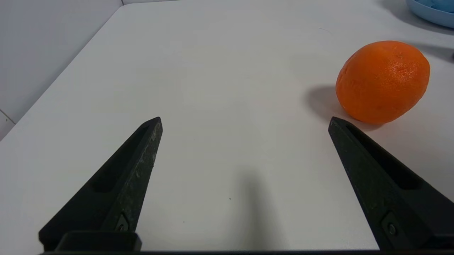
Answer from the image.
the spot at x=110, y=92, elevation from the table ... 0.0 in.
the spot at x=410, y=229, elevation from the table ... 3.9 in.
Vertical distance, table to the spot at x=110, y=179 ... 4.1 in.
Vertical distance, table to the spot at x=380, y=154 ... 3.8 in.
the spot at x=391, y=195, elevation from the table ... 3.9 in.
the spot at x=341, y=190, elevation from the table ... 0.0 in.
